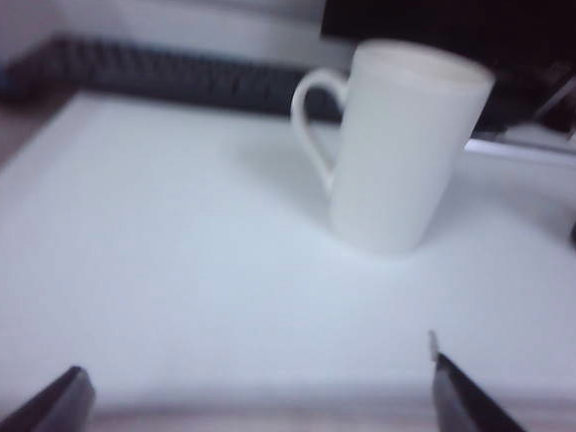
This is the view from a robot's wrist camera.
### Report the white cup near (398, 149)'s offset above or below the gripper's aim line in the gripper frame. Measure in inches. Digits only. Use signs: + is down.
+1.0

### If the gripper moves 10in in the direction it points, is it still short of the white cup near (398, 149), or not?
No

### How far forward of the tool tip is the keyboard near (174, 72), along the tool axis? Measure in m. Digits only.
0.421

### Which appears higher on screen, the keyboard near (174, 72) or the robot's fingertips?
The keyboard near (174, 72)

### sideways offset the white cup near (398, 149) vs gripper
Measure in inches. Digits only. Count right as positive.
+2.5

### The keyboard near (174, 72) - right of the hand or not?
No

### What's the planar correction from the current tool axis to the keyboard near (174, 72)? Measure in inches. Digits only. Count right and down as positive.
[-5.2, +1.7]

